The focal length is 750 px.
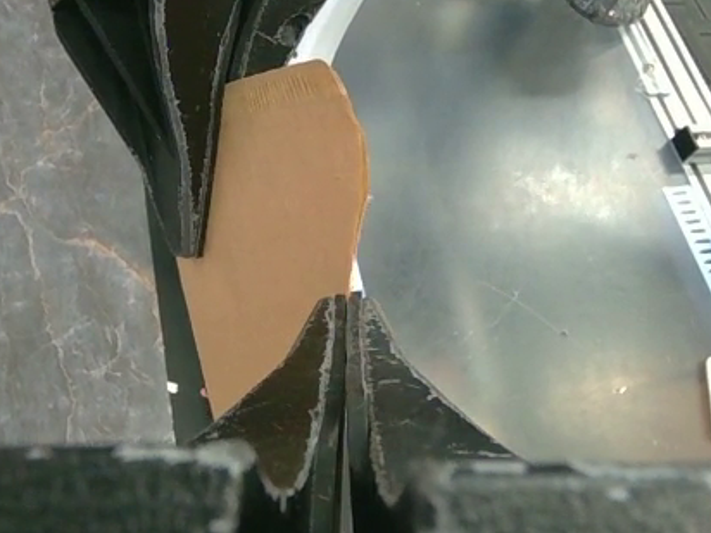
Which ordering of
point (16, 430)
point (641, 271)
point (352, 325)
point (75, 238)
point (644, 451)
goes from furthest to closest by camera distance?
point (641, 271)
point (644, 451)
point (75, 238)
point (16, 430)
point (352, 325)

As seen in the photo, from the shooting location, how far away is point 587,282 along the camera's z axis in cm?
67.0

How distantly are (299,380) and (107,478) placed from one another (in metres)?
0.07

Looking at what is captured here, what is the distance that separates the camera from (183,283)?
9.16 inches

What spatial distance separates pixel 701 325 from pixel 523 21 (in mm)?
370

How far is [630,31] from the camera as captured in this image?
2.767ft

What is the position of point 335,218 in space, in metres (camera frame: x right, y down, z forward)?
(-0.004, -0.011, 0.163)

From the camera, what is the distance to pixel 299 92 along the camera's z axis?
0.529 feet

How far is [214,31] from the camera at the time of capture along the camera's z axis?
0.528ft

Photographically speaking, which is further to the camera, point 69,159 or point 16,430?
point 69,159

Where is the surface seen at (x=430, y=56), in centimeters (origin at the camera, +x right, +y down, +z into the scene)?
(7.6, -21.5, 74.8)

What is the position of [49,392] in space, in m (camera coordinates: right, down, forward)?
(-0.210, 0.086, 0.516)

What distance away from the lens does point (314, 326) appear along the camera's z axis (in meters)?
0.12

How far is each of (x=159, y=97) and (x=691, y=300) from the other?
62.1 cm

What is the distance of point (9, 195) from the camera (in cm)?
56.9

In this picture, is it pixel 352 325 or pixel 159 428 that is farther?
pixel 159 428

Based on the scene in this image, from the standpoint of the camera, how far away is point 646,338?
0.66 meters

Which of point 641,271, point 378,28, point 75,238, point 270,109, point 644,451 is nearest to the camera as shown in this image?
point 270,109

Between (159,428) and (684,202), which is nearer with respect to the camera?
(159,428)

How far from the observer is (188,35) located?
15.8 cm

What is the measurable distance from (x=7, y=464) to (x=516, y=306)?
62.5 cm

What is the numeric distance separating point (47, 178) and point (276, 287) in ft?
1.51

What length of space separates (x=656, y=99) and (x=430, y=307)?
391 millimetres
